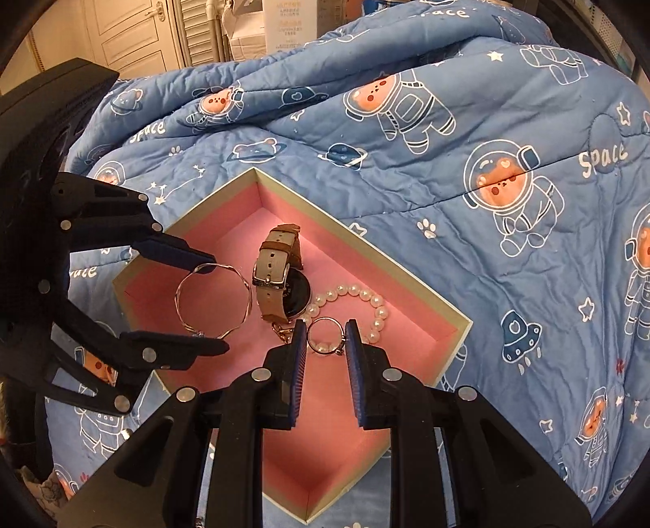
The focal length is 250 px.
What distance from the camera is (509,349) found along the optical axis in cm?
16.0

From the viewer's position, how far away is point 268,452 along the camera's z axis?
0.420 ft

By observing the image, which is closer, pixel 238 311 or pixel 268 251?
pixel 268 251

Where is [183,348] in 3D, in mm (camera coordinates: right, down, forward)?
(-69, 42, 104)

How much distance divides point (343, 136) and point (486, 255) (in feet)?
0.607

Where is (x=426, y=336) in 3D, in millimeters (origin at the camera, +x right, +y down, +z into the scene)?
(76, 55, 170)

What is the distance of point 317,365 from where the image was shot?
0.161 m

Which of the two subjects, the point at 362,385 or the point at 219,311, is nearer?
the point at 362,385

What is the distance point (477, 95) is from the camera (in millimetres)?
140

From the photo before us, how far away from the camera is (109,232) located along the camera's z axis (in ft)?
0.333

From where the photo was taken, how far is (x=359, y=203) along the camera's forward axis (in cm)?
22.9

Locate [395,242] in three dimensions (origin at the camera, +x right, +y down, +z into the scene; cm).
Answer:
(6.0, -1.7, 20.6)

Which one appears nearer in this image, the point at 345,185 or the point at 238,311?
the point at 238,311

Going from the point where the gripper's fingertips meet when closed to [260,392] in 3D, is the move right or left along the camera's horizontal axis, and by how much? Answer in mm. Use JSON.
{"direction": "left", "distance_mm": 21}

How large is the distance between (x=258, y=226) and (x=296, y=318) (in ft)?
0.304

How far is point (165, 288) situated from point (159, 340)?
108mm

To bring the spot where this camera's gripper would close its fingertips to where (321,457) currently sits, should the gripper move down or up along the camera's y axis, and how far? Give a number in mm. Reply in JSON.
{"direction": "down", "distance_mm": 93}

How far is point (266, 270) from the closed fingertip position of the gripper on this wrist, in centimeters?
4.6

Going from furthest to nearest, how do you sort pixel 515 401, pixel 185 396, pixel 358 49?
pixel 358 49, pixel 515 401, pixel 185 396

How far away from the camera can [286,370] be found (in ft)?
0.268

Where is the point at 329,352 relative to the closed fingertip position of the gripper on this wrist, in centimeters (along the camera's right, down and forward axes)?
(0.2, 2.5, 3.5)

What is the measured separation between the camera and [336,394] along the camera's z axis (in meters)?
0.151

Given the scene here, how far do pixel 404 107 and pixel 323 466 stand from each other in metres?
0.286

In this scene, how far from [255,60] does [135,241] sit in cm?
30.2

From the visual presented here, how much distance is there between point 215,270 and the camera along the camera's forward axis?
0.637 feet

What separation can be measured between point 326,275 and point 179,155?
0.245 m

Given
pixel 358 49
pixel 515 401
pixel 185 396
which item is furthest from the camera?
pixel 358 49
